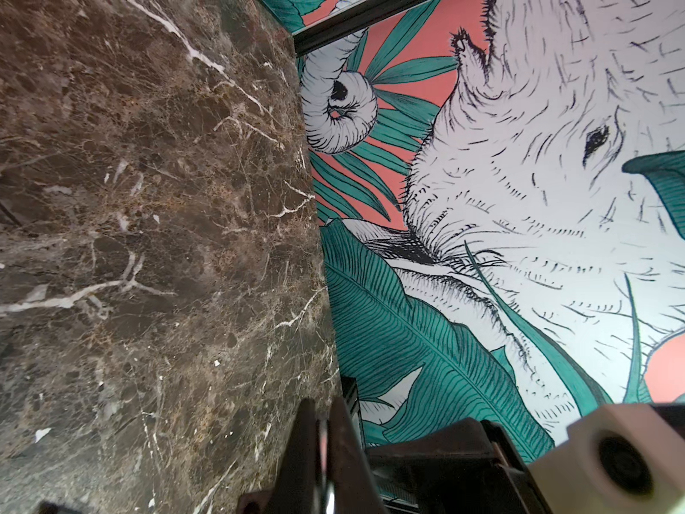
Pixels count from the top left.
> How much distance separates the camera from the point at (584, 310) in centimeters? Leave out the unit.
52.9
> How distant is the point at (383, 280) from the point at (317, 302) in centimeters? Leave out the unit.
16.8
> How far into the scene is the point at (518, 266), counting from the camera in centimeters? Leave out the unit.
55.3
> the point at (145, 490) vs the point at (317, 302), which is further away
point at (317, 302)
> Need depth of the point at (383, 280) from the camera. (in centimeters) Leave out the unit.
64.4
